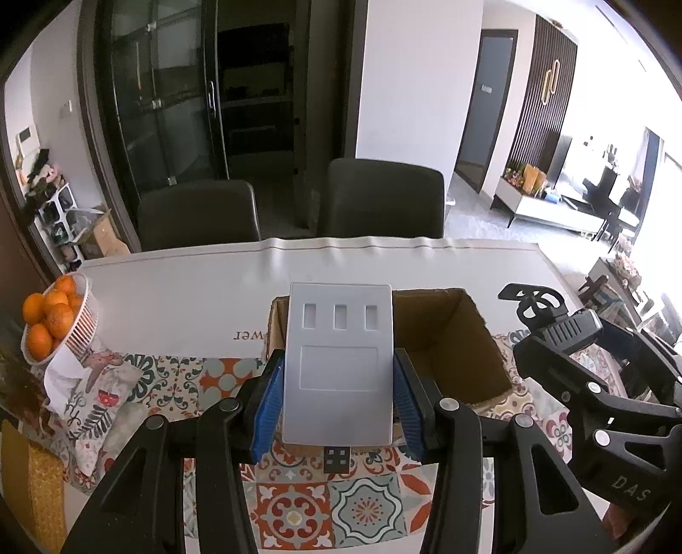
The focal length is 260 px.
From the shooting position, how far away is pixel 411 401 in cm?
8.3

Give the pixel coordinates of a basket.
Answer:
[83,328]

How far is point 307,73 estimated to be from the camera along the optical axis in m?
1.05

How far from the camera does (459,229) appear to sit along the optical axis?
206.1 cm

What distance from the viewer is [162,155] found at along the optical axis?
1153mm

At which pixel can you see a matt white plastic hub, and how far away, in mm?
[339, 362], 110 mm

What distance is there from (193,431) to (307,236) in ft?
5.79

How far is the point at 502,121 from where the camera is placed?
6.261 feet

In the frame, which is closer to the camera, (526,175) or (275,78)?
(526,175)

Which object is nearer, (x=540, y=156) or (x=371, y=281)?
(x=371, y=281)

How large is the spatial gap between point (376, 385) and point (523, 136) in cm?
293.2

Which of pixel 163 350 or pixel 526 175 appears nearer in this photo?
pixel 163 350

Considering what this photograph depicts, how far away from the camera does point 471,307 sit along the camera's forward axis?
0.947 ft

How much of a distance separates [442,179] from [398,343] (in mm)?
592

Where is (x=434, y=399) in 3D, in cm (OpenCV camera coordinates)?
(3.4, 3.8, 8.1)

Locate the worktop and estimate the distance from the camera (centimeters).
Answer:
(192, 285), 48.8 centimeters

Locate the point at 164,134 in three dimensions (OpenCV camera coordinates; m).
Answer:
(-0.995, -0.891, 1.060)

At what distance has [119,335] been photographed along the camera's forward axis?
38.6 centimetres

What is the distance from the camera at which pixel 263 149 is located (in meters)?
2.85

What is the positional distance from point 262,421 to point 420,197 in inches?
30.73
